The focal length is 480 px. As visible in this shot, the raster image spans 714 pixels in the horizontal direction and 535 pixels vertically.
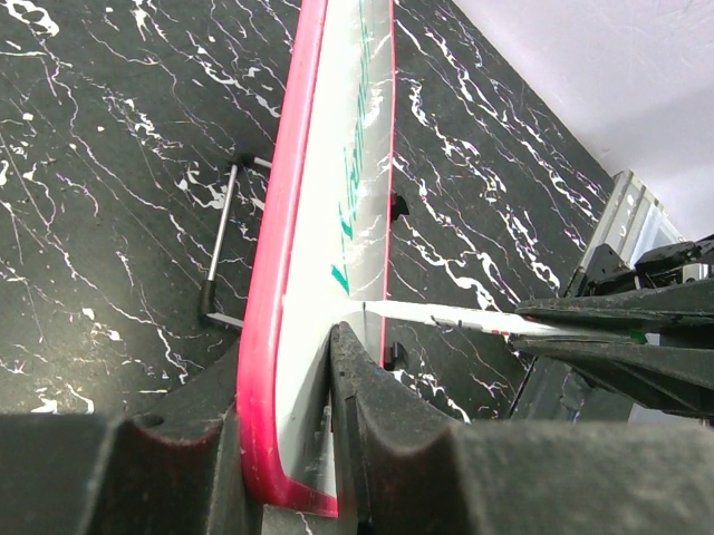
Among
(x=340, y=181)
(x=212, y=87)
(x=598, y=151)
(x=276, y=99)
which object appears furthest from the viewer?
(x=598, y=151)

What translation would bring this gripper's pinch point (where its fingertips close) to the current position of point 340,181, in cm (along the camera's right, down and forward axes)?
(1.3, -4.6, 0.0)

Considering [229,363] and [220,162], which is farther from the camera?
[220,162]

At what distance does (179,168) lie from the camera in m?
0.37

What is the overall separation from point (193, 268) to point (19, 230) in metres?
0.12

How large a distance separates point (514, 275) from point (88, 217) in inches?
16.56

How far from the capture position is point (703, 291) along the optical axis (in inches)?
7.94

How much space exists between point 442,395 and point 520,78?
506 millimetres

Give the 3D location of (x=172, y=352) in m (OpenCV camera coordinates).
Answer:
(-0.124, 0.057, 0.312)

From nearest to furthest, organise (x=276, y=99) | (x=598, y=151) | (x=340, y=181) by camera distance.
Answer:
(x=340, y=181)
(x=276, y=99)
(x=598, y=151)

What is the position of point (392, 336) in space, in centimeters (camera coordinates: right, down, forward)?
(2.9, 5.9, 41.7)

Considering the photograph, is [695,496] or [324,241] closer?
[695,496]

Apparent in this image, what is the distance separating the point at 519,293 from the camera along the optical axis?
20.83 inches

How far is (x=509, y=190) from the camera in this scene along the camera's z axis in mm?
593

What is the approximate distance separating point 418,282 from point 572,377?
20.4cm

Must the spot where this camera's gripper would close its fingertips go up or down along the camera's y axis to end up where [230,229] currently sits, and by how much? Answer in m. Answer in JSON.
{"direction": "up", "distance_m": 0.050}

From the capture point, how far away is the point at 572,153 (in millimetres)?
713

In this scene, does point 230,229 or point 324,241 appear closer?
point 324,241

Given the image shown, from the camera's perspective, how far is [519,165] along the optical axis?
625 mm

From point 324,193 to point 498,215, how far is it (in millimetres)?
474

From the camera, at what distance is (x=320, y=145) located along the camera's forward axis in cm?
11.5

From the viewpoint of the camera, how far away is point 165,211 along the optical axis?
0.35 m

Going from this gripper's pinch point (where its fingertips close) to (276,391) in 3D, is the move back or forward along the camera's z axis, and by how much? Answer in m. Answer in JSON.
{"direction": "back", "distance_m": 0.064}

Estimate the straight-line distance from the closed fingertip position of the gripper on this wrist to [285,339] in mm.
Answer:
60

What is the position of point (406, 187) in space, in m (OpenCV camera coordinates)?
(0.049, -0.081, 0.498)

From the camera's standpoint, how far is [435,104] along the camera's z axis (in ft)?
1.91

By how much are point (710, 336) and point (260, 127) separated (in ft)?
1.15
